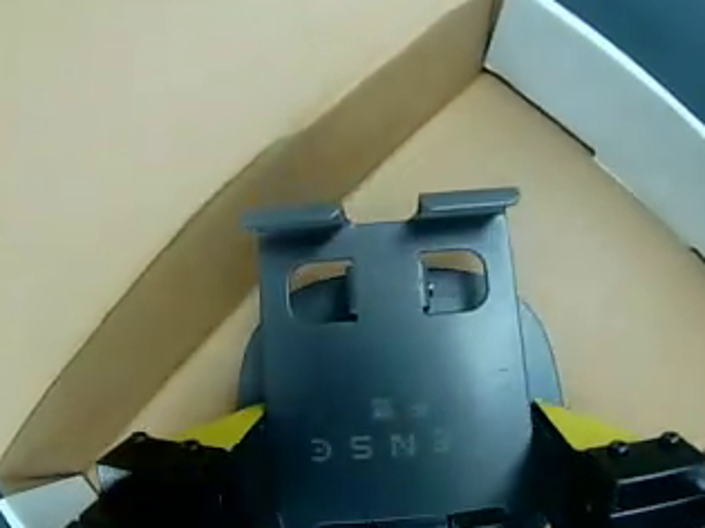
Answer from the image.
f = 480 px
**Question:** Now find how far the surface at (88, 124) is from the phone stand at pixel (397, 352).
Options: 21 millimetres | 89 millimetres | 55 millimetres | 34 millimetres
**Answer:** 89 millimetres

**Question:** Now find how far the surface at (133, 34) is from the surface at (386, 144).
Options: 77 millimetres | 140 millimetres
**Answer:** 77 millimetres

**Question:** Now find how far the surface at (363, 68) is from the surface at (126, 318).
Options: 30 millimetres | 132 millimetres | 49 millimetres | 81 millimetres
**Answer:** 81 millimetres

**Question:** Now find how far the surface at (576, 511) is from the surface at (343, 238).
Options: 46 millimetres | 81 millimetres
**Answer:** 81 millimetres

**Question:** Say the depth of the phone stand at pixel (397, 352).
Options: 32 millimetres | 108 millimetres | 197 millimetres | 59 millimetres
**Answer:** 108 millimetres

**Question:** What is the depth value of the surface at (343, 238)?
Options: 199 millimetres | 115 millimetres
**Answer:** 115 millimetres

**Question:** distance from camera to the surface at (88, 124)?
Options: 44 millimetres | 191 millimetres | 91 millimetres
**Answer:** 91 millimetres

